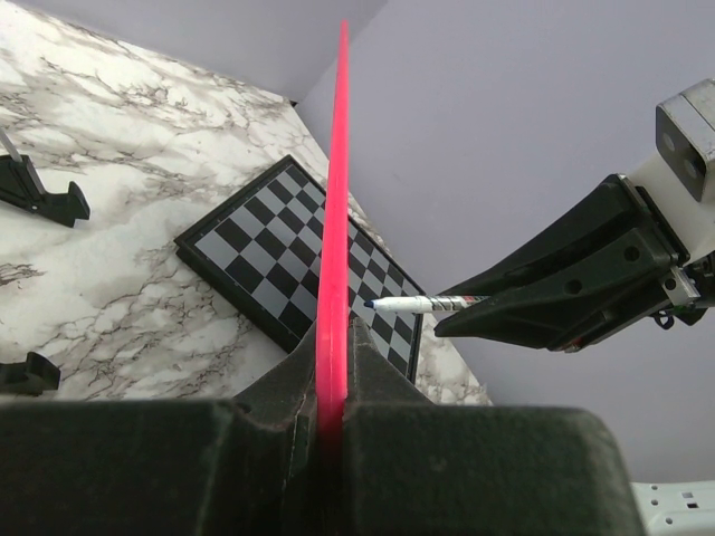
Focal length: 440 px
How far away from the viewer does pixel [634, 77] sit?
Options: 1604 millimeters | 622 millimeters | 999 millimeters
622 millimeters
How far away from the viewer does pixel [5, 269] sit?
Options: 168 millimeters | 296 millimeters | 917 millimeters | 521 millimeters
296 millimeters
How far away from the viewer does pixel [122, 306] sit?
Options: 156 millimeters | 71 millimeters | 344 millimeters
344 millimeters
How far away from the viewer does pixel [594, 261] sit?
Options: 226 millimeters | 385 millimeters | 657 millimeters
226 millimeters
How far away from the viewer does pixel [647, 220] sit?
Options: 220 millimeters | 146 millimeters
220 millimeters
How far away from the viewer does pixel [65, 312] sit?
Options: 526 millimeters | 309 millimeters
309 millimeters
